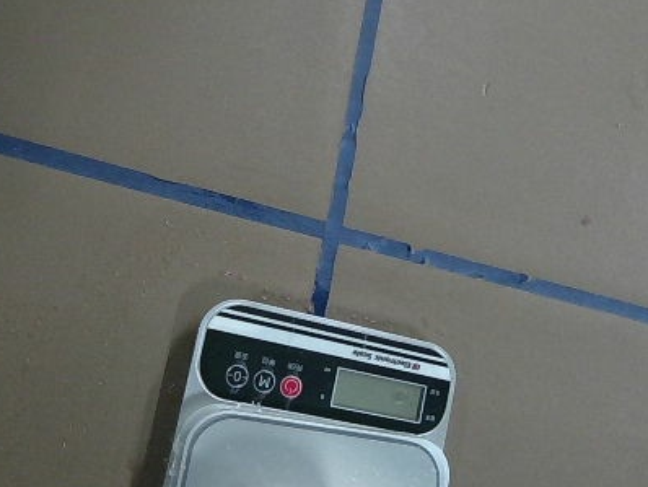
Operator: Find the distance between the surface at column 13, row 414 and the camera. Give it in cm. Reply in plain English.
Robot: In camera coordinates, the surface at column 13, row 414 has a depth of 36.4 cm.
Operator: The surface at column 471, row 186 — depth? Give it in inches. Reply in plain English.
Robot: From where the picture was taken, the surface at column 471, row 186 is about 18.2 in away.
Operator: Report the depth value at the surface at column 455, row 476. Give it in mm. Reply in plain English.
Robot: The surface at column 455, row 476 lies at roughly 441 mm from the camera.
